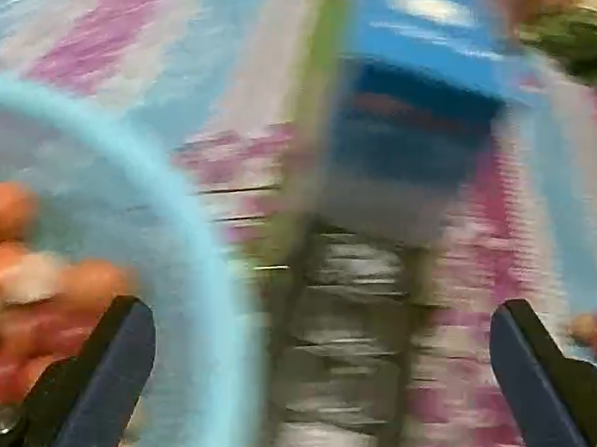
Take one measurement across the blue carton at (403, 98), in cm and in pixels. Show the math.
True span ~ 7.5 cm
Edges: (338, 85), (497, 117)
Span in the image = sqrt((497 - 338)**2 + (117 - 85)**2) = 162 px
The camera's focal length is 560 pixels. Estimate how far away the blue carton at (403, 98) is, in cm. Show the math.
Depth = focal length * true span / span in the image = 560 * 7.5 / 162 = 25.9 cm
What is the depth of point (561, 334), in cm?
39.2
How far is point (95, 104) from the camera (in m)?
0.452
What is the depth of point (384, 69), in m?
0.243
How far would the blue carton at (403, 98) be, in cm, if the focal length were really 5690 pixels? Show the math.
Depth = focal length * true span / span in the image = 5690 * 7.5 / 162 = 263.4 cm
